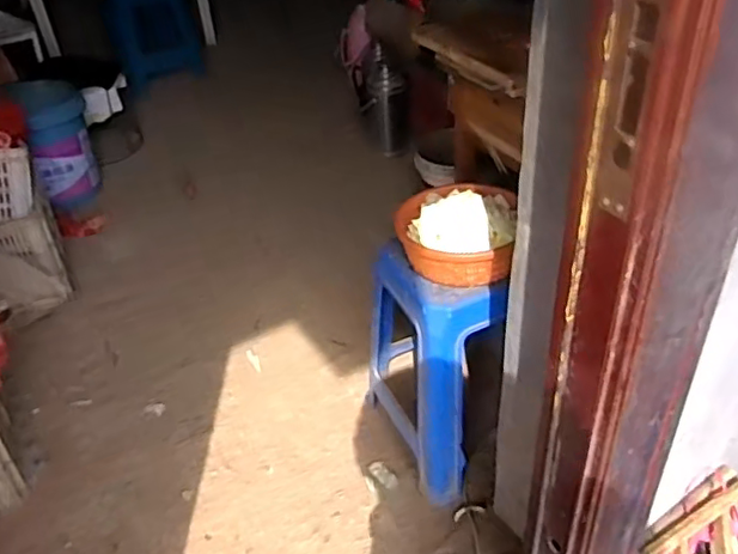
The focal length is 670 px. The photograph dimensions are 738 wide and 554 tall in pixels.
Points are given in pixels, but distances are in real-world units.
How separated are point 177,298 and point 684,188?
1724 millimetres

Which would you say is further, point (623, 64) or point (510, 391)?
point (510, 391)

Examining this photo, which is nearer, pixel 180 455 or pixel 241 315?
pixel 180 455

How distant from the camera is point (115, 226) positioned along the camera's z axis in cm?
246.4

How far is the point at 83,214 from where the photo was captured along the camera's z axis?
248.4 cm

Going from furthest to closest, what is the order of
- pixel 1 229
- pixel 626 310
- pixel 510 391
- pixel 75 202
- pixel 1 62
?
pixel 75 202 > pixel 1 62 > pixel 1 229 > pixel 510 391 > pixel 626 310

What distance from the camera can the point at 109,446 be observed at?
5.441 ft

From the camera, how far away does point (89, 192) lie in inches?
98.78

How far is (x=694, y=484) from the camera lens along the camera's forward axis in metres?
1.186

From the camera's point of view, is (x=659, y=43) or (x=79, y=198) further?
(x=79, y=198)

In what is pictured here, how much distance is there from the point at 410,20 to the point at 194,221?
1187 millimetres

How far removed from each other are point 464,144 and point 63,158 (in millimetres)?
1526

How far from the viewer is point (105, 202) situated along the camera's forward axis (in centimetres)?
253.9

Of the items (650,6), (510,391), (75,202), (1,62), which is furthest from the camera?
(75,202)

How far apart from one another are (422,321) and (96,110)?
1.784 metres

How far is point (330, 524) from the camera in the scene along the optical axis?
1.467 metres

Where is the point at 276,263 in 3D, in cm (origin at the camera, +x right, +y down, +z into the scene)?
(-28.4, -5.1, 225.3)

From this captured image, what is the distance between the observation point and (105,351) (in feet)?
6.253

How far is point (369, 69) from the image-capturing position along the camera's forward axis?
2.607 meters

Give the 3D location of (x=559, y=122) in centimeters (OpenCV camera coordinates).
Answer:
(23.8, -19.2, 79.5)

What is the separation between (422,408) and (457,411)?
105mm

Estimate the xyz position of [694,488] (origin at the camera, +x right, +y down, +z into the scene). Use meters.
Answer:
(0.604, 0.388, 1.191)

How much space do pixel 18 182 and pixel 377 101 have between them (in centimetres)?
123.3
